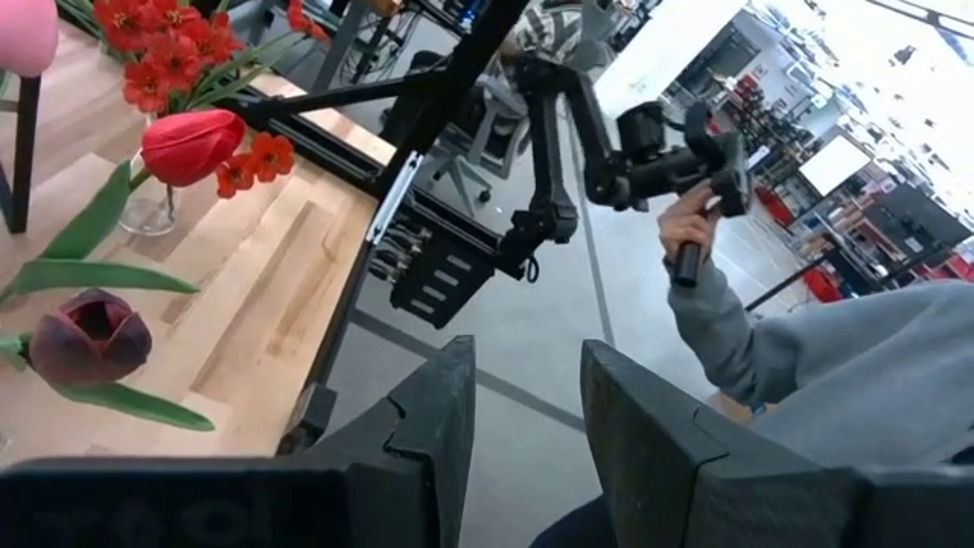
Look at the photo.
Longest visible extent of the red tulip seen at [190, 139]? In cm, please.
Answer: 4.7 cm.
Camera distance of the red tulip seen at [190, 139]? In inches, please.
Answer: 8.9 in.
